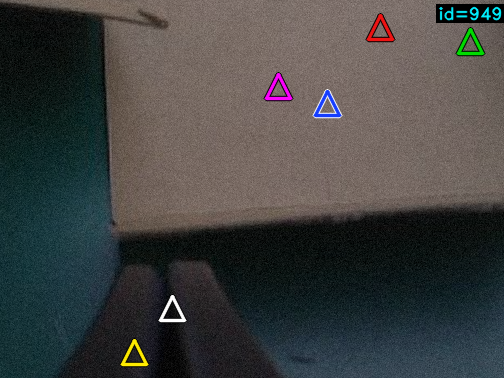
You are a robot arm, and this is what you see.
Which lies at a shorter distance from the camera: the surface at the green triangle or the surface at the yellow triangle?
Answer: The surface at the yellow triangle
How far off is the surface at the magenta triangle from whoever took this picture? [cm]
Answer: 34.4 cm
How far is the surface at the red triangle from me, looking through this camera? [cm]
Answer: 35.8 cm
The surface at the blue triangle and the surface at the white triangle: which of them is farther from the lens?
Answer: The surface at the blue triangle
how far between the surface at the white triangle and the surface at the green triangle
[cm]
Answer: 29.0 cm
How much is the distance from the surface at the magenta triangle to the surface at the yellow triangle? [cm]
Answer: 26.1 cm
